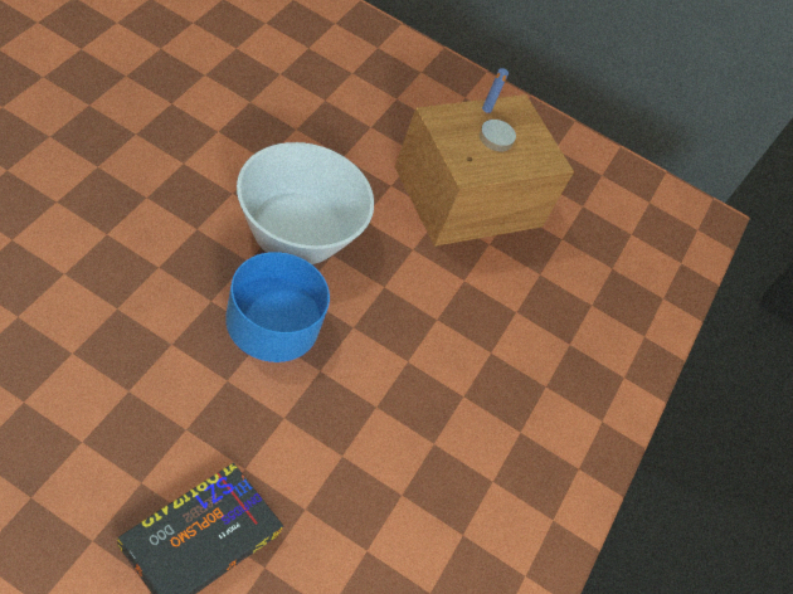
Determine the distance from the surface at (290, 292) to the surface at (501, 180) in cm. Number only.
16.8
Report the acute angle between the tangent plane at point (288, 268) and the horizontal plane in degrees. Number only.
90
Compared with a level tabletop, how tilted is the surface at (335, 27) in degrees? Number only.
0
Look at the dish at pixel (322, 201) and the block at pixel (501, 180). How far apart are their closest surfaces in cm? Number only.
4.9
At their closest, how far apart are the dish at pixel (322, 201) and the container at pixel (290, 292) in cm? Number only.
0.5
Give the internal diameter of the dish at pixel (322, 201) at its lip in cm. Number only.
9.1
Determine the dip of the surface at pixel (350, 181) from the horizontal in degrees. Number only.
70
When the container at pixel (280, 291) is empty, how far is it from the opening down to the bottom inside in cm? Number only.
2.7
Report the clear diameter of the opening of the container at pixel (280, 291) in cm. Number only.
6.2
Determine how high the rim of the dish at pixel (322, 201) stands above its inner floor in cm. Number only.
3.6
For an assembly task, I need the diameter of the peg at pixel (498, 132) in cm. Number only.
2.6
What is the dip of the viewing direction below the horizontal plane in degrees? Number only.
52
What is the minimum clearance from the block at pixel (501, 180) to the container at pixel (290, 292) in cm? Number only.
11.2
